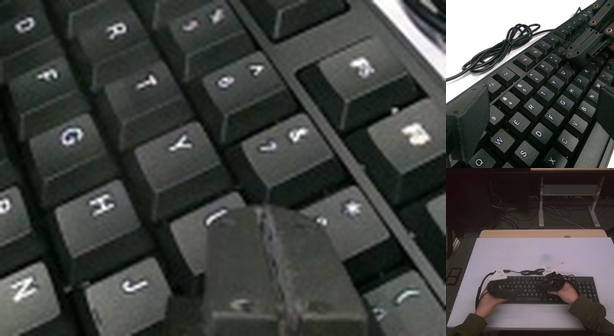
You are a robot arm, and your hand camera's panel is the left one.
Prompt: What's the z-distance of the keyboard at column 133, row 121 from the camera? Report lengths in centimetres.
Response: Approximately 13.4 centimetres

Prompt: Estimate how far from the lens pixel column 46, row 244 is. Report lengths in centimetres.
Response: Approximately 12.6 centimetres

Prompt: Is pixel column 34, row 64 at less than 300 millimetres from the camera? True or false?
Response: True

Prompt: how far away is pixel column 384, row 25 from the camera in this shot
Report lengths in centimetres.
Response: Approximately 14.3 centimetres

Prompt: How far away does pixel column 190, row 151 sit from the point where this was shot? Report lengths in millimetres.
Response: Approximately 128 millimetres

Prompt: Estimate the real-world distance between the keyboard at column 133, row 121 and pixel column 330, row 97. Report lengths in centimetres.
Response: Approximately 4.0 centimetres

